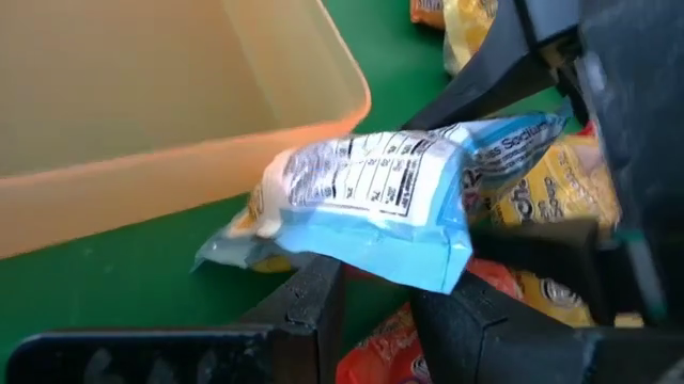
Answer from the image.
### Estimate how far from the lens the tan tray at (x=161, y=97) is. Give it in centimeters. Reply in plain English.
Roughly 17.1 cm from the viewpoint.

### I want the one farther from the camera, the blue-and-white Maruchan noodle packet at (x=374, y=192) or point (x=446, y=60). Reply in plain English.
The more distant is point (x=446, y=60).

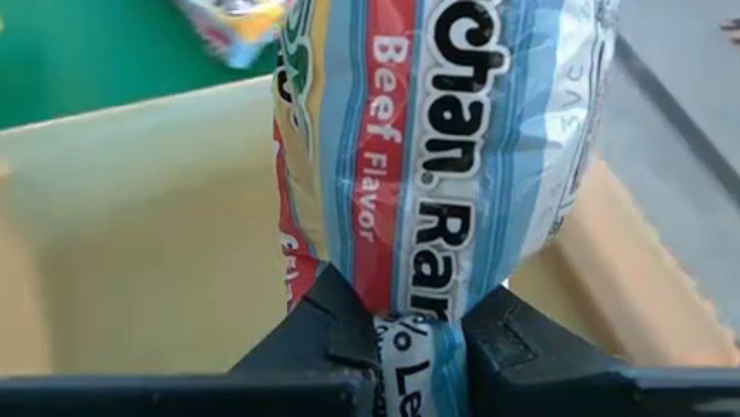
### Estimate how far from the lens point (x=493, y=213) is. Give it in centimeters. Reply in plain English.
Roughly 7.2 cm from the viewpoint.

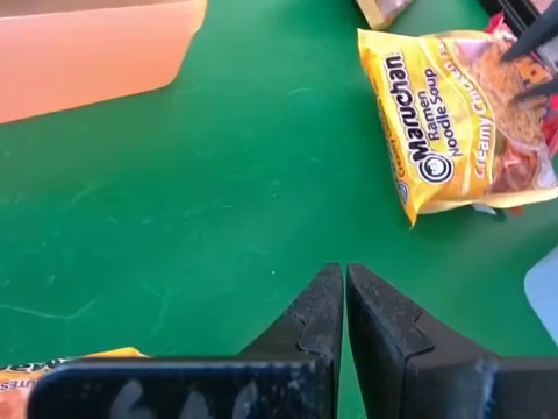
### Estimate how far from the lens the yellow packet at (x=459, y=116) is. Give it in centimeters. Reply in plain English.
Roughly 24.4 cm from the viewpoint.

